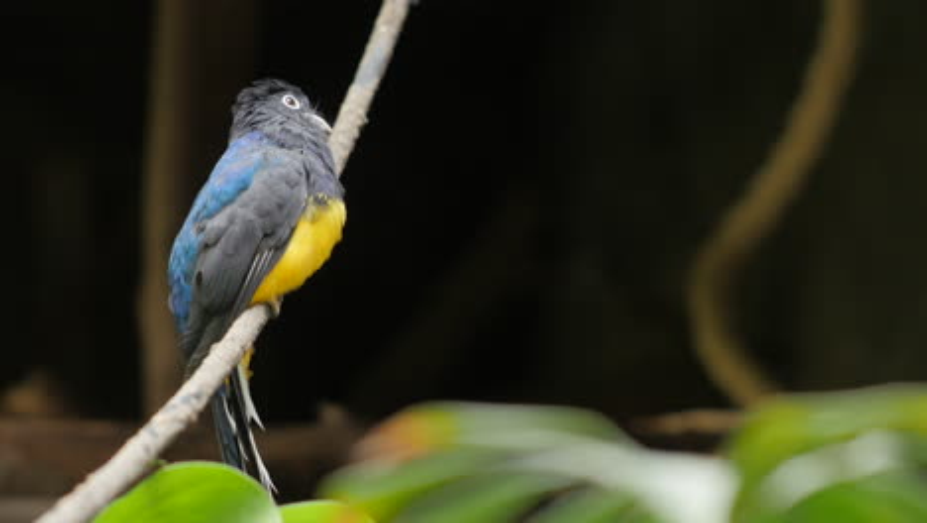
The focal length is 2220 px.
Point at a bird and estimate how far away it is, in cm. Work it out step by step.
Position in the image: (252, 242)
Edges: (224, 460), (288, 84)
Size in the image = sqrt((288 - 224)^2 + (460 - 84)^2) = 381 px
Actual size ≈ 20.0 cm
Distance from the camera = focal length * actual size / size in the image = 2220 * 20.0 / 381 = 116.5 cm
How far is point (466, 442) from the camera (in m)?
0.868
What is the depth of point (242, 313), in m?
1.123
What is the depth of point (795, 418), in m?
0.840
